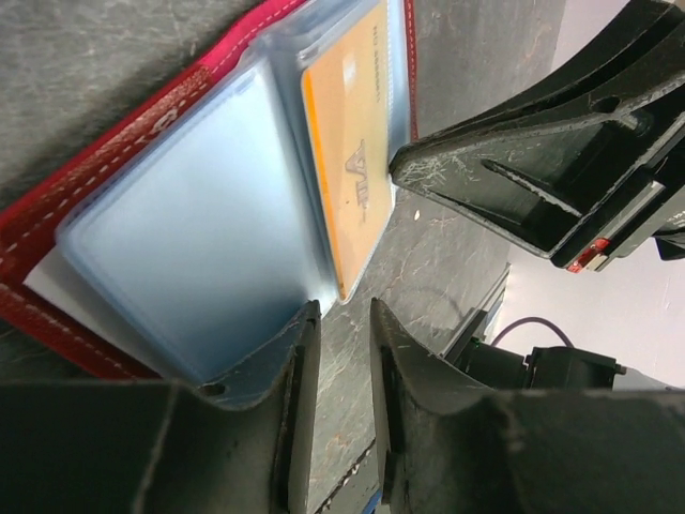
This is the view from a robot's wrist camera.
What are the camera-frame x, y, z coordinates of the orange credit card, in cm? The axes are x right, y down, z forward. -> [-0.1, -5.0, 11.8]
